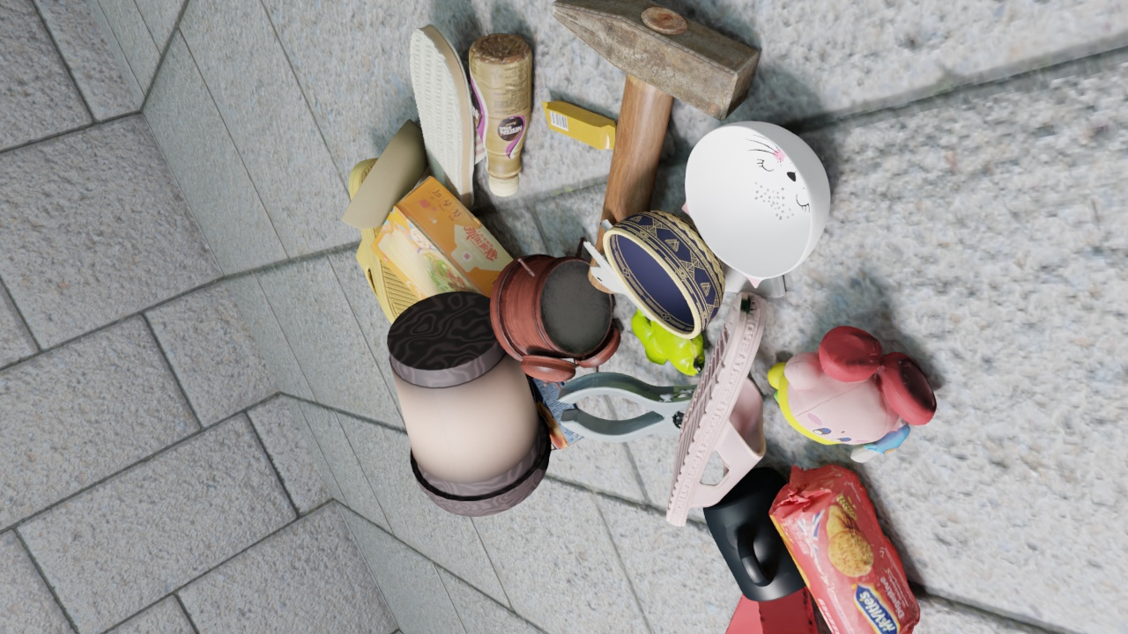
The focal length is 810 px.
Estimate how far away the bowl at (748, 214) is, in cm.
58.4
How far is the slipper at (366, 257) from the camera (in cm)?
115.2
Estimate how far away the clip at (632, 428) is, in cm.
78.4
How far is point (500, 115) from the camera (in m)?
0.783
